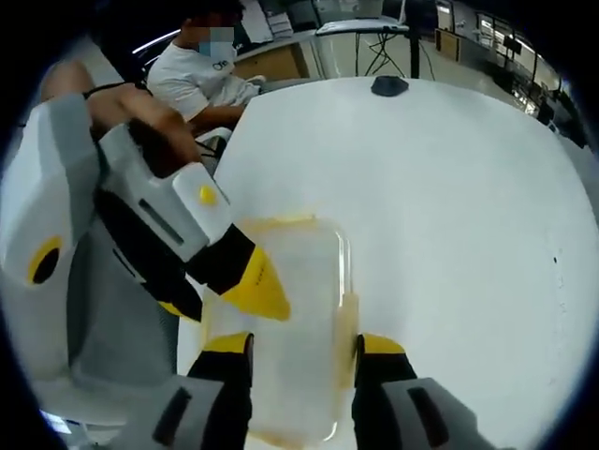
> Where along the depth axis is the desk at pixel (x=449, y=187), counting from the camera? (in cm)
19.6 centimetres
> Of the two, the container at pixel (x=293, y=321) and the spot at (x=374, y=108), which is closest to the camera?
the container at pixel (x=293, y=321)
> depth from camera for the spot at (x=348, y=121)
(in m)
0.289 metres
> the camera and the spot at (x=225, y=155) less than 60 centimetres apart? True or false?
true
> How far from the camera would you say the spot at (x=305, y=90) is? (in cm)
38.0 centimetres
